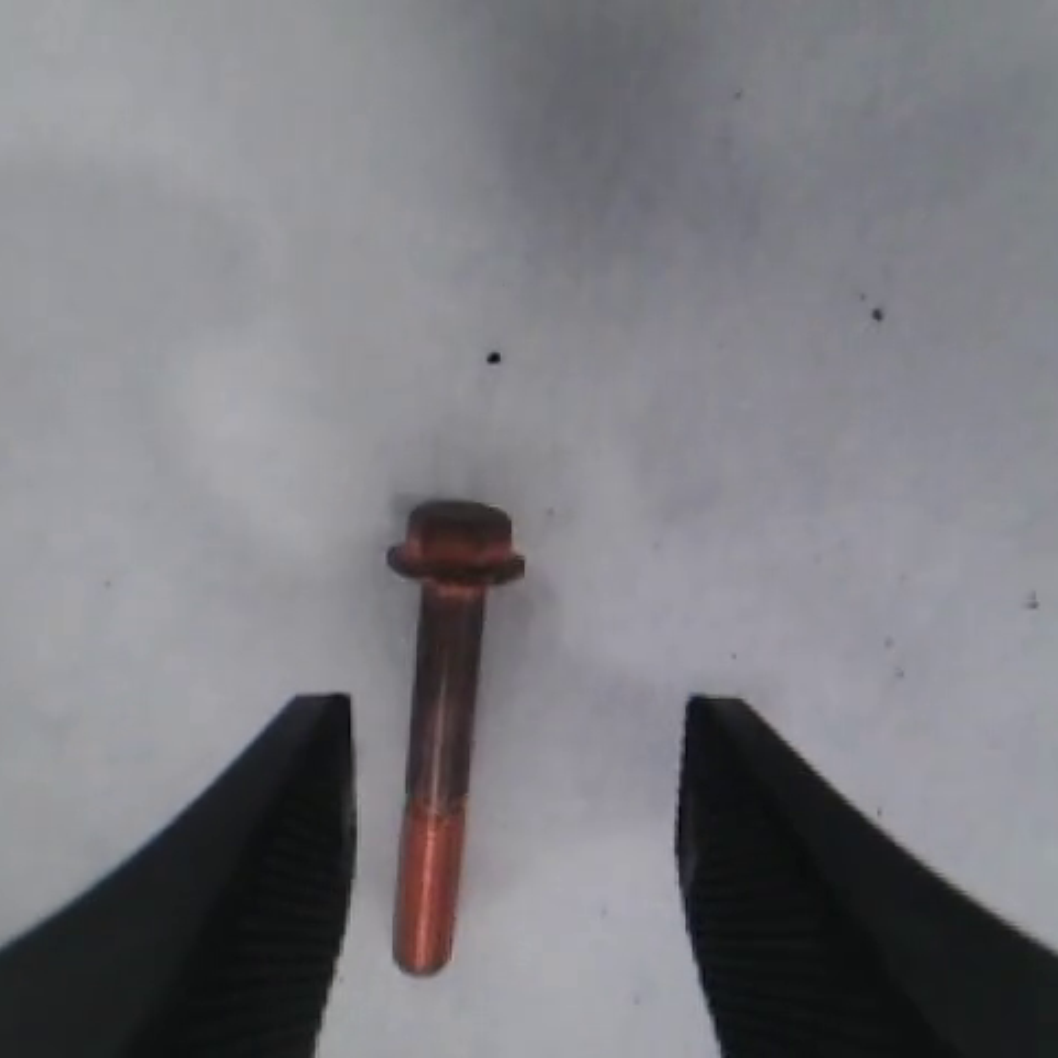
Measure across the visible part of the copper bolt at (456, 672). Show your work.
Real size ≈ 6.3 cm
Edges: (455, 501), (459, 887)
Apparent size = √((459 - 455)² + (887 - 501)²) = 386 px
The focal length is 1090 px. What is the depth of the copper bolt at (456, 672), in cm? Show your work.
Distance = focal length · real size / apparent size = 1090 · 6.3 / 386 = 17.8 cm
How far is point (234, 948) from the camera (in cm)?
7.4
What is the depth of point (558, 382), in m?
0.17
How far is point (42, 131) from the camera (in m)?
0.17
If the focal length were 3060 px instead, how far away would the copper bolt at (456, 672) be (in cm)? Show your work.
Distance = focal length · real size / apparent size = 3060 · 6.3 / 386 = 49.9 cm
